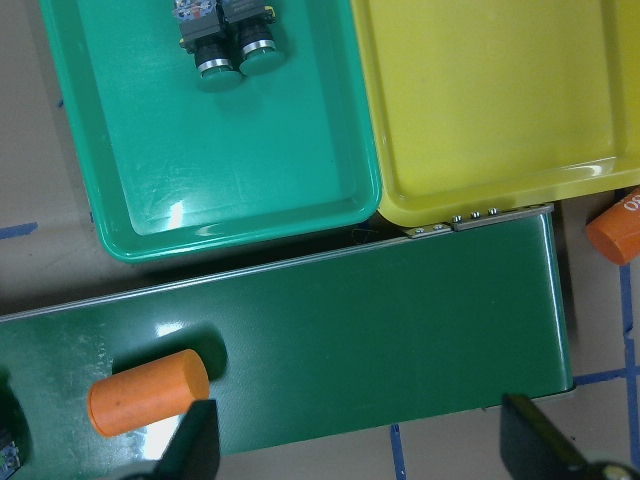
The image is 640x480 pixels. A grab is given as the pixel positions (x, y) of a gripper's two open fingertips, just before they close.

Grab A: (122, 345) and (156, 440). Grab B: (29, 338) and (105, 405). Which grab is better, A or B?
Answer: A

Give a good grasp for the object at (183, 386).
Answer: [[134, 352], [168, 425]]

